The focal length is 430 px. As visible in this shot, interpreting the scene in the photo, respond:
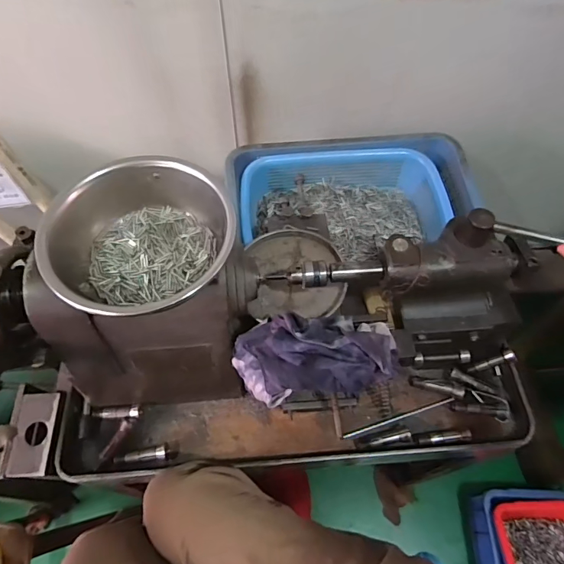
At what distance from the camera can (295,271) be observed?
1.645ft

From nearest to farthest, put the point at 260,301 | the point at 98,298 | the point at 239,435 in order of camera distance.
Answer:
the point at 98,298, the point at 260,301, the point at 239,435

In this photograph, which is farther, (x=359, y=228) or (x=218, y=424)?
(x=359, y=228)

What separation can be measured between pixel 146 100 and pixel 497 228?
2.193 ft

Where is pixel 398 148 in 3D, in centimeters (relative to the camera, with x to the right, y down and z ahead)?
(20.7, -23.7, 75.5)

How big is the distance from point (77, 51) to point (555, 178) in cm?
115.7

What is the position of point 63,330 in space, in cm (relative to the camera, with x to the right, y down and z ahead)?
(-24.1, 5.3, 46.8)

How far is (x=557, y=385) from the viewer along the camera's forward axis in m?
1.144

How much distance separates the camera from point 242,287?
1.545 feet

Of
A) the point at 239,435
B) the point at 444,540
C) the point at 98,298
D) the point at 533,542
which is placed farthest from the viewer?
the point at 444,540

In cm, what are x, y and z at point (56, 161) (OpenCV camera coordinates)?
(-47.1, -25.1, 88.7)

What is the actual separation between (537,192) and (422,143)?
0.568m

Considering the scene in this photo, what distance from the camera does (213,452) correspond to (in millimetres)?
635

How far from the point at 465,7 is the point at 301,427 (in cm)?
70.8

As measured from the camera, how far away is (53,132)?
837 mm

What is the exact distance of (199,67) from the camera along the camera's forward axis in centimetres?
74.9

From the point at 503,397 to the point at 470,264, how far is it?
0.955ft

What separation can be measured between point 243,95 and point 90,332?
1.747ft

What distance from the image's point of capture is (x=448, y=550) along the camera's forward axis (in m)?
1.125

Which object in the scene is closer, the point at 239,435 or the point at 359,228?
the point at 239,435

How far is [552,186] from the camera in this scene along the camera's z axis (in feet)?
3.745

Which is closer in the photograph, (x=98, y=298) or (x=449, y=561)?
(x=98, y=298)

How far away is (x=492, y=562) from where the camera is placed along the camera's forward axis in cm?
103.7
